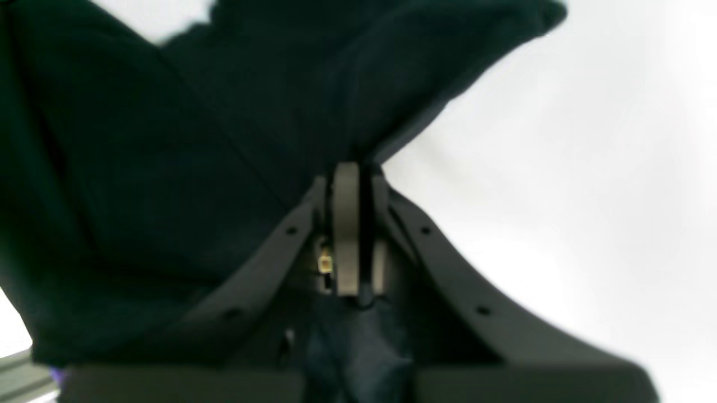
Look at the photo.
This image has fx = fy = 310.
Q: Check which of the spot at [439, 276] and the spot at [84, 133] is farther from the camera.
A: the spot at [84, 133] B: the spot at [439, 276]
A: A
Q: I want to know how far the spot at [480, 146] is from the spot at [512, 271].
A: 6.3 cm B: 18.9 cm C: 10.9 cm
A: A
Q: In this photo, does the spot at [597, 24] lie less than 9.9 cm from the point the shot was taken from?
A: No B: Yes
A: A
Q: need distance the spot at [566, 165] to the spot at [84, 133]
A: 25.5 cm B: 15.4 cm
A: A
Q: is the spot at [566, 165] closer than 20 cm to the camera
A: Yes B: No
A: A
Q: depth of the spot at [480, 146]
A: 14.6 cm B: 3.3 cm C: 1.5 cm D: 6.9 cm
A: A
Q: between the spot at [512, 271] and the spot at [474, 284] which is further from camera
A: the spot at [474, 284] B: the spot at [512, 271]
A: B
